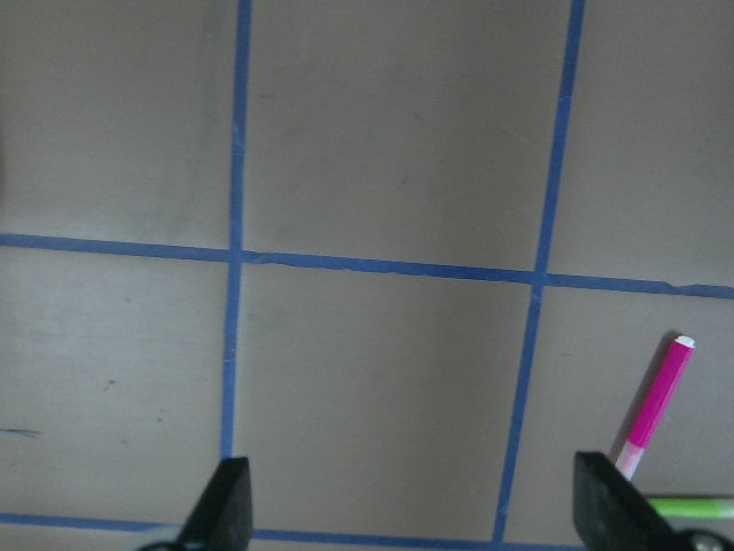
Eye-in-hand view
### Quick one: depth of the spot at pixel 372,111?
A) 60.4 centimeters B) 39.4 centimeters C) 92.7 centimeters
B

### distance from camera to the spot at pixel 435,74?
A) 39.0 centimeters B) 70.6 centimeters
A

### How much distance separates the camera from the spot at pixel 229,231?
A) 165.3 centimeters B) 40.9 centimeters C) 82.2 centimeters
B

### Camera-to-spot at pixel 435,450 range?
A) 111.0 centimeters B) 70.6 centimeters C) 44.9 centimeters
C

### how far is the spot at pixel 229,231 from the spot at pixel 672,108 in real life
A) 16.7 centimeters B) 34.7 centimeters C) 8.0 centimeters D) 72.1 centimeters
B

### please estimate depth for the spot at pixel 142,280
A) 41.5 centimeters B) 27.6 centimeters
A

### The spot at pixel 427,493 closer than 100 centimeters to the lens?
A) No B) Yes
B

